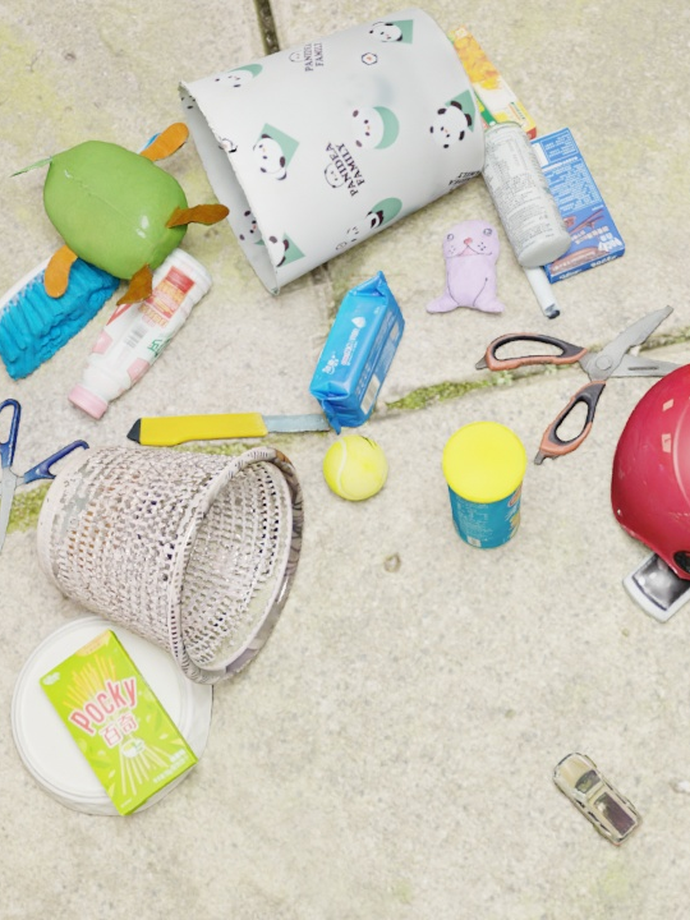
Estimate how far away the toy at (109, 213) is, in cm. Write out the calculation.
Edge pixels: (51, 260), (228, 215)
Real span across the line of sight ~ 18.9 cm
Apparent span = sqrt((228 - 51)**2 + (260 - 215)**2) = 183 px
Focal length ~ 1170 px
Depth = focal length * real span / apparent span = 1170 * 18.9 / 183 = 120.8 cm
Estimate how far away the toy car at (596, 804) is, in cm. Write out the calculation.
Edge pixels: (560, 759), (630, 835)
Real span across the line of sight ~ 9.5 cm
Apparent span = sqrt((630 - 560)**2 + (835 - 759)**2) = 103 px
Depth = focal length * real span / apparent span = 1170 * 9.5 / 103 = 107.9 cm
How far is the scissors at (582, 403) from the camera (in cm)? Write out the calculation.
Edge pixels: (672, 307), (536, 464)
Real span across the line of sight ~ 21.4 cm
Apparent span = sqrt((672 - 536)**2 + (464 - 307)**2) = 208 px
Depth = focal length * real span / apparent span = 1170 * 21.4 / 208 = 120.4 cm
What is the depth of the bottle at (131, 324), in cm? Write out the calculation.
Edge pixels: (194, 257), (80, 409)
Real span across the line of sight ~ 20.2 cm
Apparent span = sqrt((194 - 80)**2 + (409 - 257)**2) = 190 px
Depth = focal length * real span / apparent span = 1170 * 20.2 / 190 = 124.4 cm
